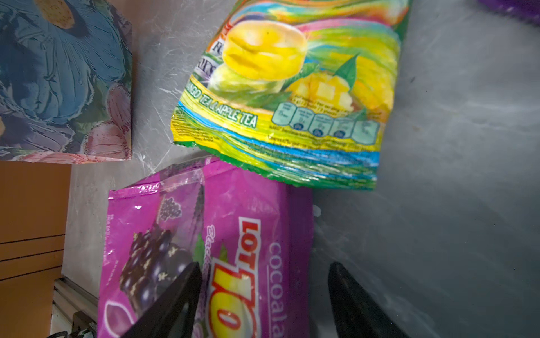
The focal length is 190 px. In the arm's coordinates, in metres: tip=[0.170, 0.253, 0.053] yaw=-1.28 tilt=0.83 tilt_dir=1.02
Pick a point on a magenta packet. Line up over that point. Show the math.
Magenta packet: pixel (207, 213)
Going straight down, the gripper lands at: (261, 272)
Gap right in the image ~ -0.033 m
Gap up in the image ~ 0.026 m
Image right, in the arm's axes = (cos(yaw), sin(yaw)) = (cos(-1.28), sin(-1.28)) = (0.287, -0.958)
Image up, in the arm's axes = (-sin(yaw), cos(yaw)) = (0.958, 0.287)
Move = gap right * image right + gap up * image up = -0.033 * (0.287, -0.958) + 0.026 * (0.958, 0.287) = (0.015, 0.039) m
Target = tip + move = (0.170, 0.253) + (0.015, 0.039) = (0.185, 0.292) m
Distance to move = sqrt(0.015**2 + 0.039**2) = 0.042 m
Already lined up (within 0.02 m)? 0.042 >= 0.02, so no
